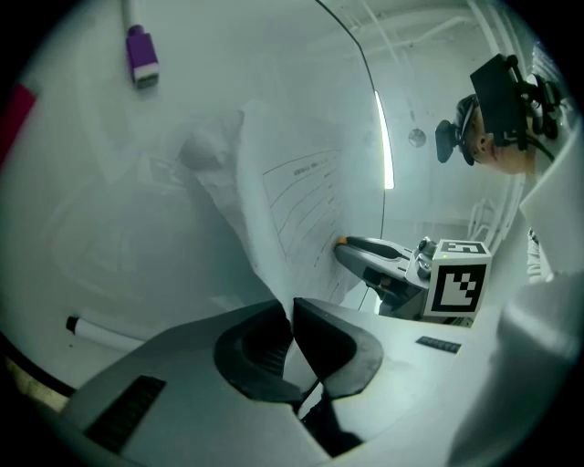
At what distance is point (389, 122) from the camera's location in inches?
43.66

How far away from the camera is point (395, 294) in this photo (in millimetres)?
137

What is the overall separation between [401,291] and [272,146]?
0.688 ft

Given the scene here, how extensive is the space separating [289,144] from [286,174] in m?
0.033

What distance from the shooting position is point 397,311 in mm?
138

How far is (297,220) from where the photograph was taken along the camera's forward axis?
5.42 inches

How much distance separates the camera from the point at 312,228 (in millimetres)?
155

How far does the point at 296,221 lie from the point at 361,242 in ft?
0.445

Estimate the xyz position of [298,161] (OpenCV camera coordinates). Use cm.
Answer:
(0.8, -7.3, 13.3)

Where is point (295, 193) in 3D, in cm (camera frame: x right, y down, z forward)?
(0.4, -3.9, 13.4)

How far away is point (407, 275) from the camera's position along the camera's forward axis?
5.11 inches

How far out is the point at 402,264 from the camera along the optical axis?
0.146 meters

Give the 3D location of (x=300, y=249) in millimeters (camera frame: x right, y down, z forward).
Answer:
(10, 18, 143)

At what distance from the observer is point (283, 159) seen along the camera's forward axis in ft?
0.399

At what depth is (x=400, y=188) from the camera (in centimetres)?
154.0

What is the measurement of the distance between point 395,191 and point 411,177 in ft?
0.969
